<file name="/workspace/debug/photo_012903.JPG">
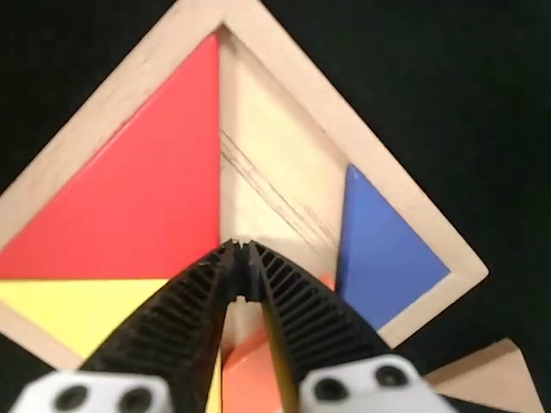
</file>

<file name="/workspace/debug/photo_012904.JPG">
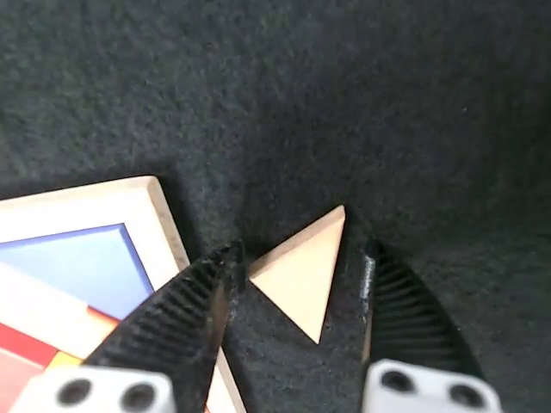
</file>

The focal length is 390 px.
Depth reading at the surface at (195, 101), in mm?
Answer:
Somewhere near 101 millimetres.
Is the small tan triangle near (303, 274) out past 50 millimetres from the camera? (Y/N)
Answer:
Y
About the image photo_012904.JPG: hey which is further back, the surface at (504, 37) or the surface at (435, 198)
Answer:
I think the surface at (435, 198).
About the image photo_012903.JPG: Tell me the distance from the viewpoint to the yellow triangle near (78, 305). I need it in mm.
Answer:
Its depth is about 124 millimetres.
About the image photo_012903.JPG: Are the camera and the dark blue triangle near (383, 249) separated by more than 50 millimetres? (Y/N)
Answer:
Y
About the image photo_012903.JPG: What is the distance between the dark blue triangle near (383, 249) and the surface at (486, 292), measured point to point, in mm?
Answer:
~45 millimetres
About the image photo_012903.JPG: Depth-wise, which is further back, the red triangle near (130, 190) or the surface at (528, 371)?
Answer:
The surface at (528, 371), I'd say.
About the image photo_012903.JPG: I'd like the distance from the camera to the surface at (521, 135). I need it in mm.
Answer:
122 millimetres, roughly.
